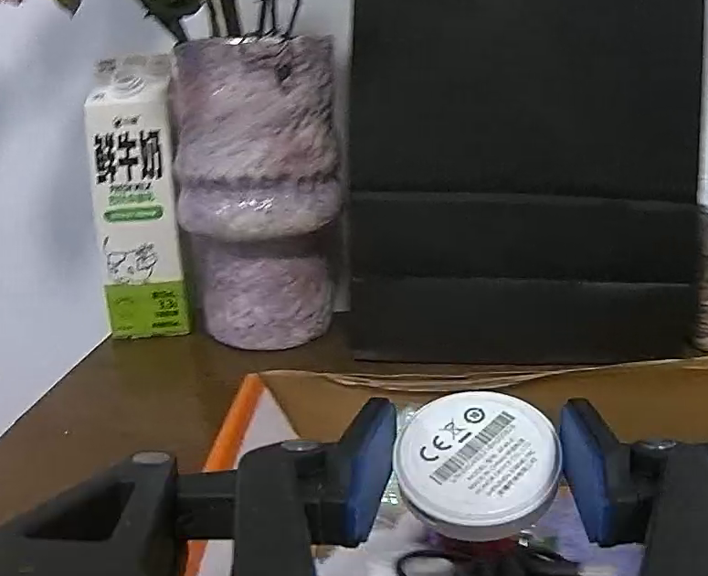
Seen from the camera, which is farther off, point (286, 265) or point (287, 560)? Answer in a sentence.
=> Between point (286, 265) and point (287, 560), the greater distance from the camera belongs to point (286, 265).
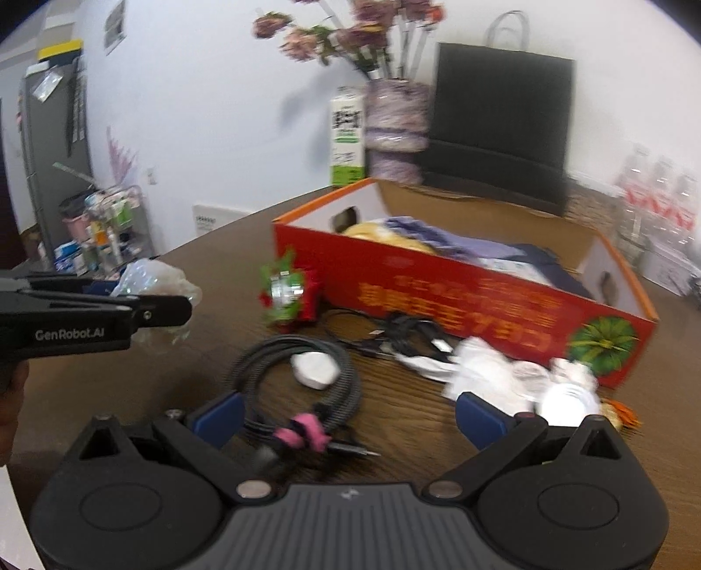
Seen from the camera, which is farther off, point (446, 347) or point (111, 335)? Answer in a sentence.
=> Between point (446, 347) and point (111, 335), the greater distance from the camera belongs to point (446, 347).
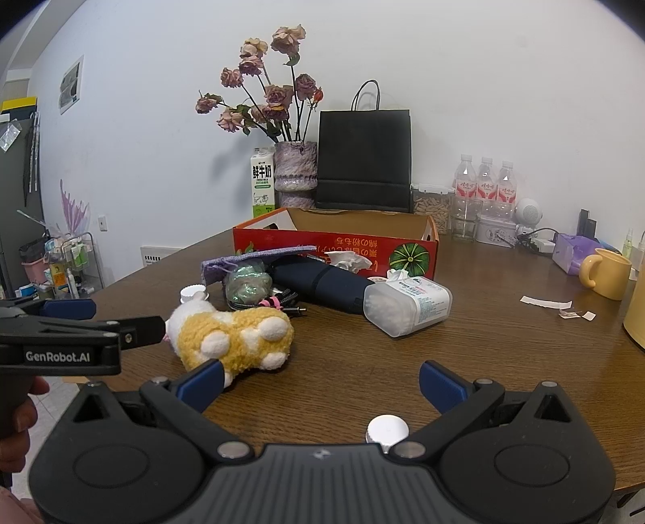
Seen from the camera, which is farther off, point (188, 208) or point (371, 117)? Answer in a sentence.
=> Between point (188, 208) and point (371, 117), the greater distance from the camera belongs to point (188, 208).
